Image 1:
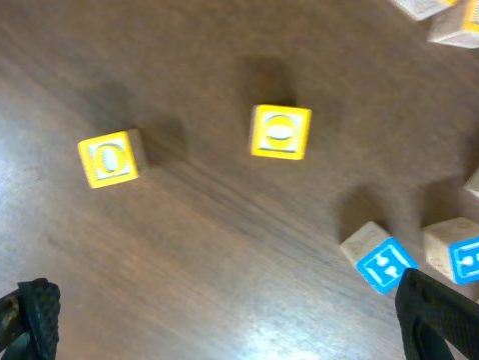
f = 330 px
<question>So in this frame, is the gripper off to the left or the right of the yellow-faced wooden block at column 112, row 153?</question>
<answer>right</answer>
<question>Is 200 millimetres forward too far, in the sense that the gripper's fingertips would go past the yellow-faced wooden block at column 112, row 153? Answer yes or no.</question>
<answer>yes</answer>
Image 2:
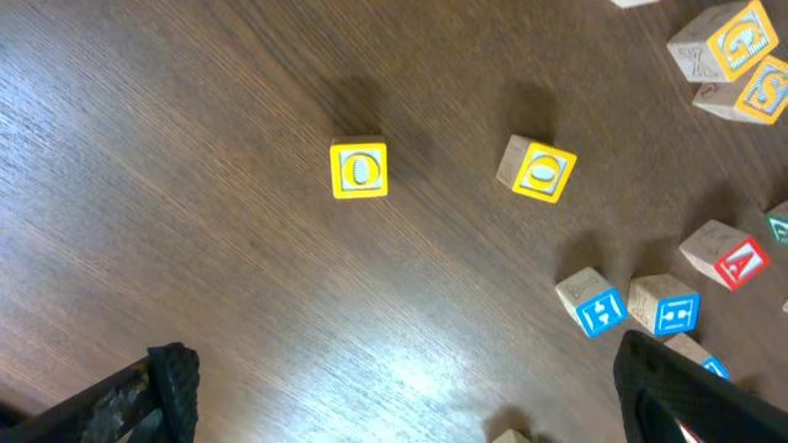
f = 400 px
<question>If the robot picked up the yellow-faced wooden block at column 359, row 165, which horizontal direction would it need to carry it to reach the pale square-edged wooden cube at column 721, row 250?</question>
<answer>right</answer>
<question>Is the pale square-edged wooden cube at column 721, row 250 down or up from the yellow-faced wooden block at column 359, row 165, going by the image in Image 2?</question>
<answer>down</answer>
